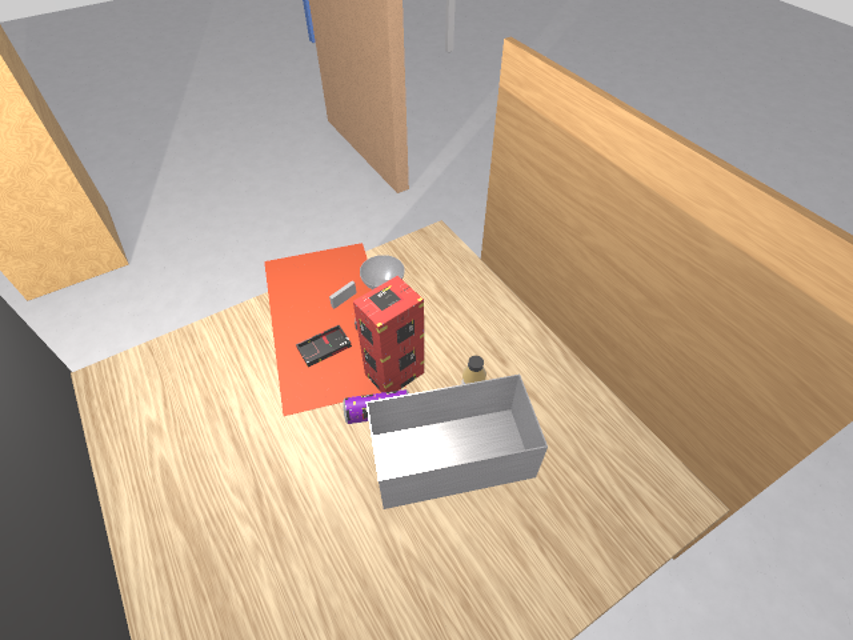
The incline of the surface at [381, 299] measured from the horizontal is 0 degrees.
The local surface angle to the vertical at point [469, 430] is 90 degrees.
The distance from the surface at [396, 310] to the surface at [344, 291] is 14 inches.
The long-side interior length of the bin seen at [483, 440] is 11 inches.
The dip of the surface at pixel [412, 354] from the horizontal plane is 90 degrees.
